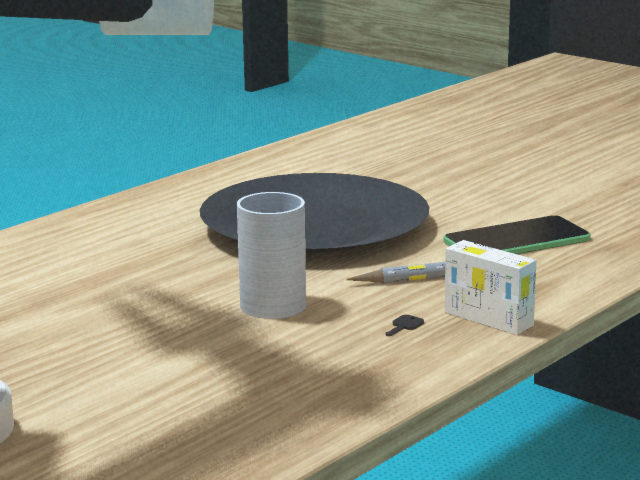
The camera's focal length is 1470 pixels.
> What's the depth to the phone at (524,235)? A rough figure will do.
1.6 meters
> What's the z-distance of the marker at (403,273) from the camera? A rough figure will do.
1.5 meters
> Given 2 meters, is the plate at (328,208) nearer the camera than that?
Yes
